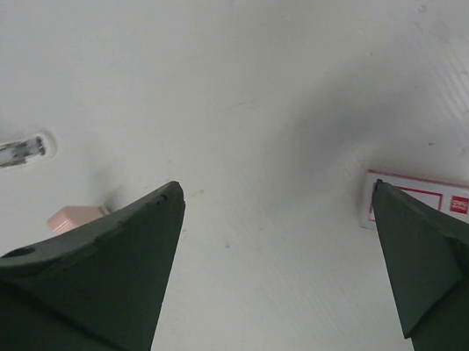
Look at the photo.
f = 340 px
Which way is the box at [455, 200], left or right of the gripper jaws?

right

How far ahead of your fingertips is the box, counting only the way the gripper faces?

about 2.8 cm

